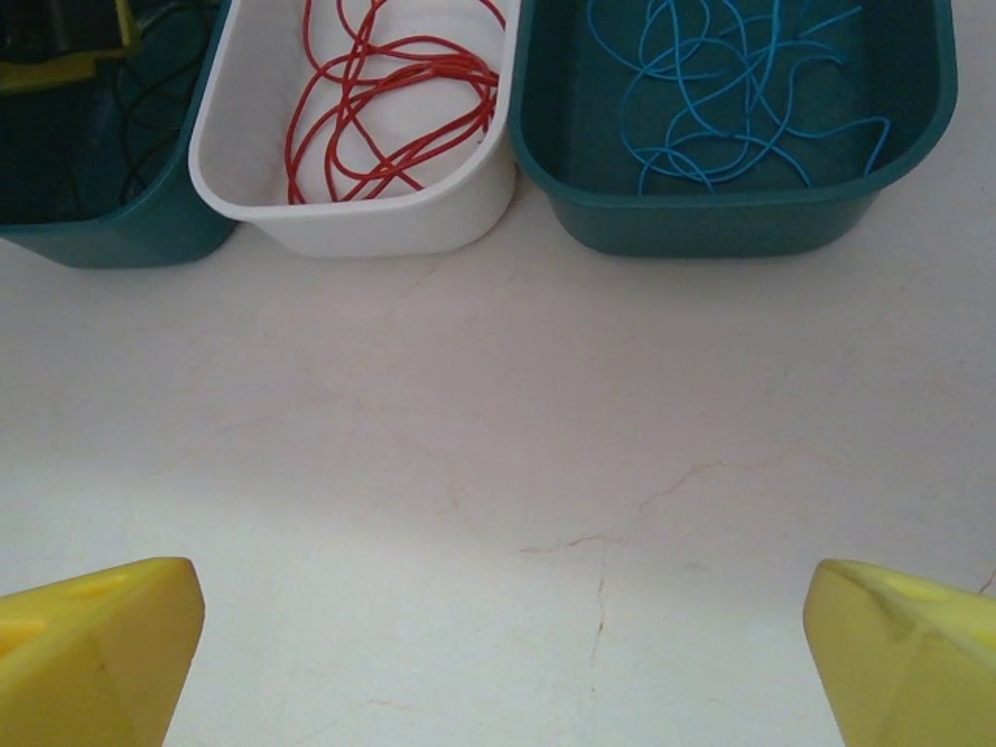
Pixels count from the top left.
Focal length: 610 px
### How far to the side of the end effector does the white bin seen at [260, 70] lie? Write numbers in words.
Fourteen centimetres to the left.

### sideways offset the teal bin seen at [897, 42] vs gripper
Write numbers in words.
Sixteen centimetres to the right.

### In the eye-in-hand camera, how far vertically is the white bin seen at [260, 70] from the gripper's approach line? Write numbers in words.
Seven centimetres up.

### Forward gap along the tool axis between gripper tips and the teal bin seen at [897, 42]? Write numbers in words.
Twenty-two centimetres.

### Estimate how much forward motion is left before the fingertips draw level with the white bin seen at [260, 70]. Write numbers in words.
Thirty-one centimetres.

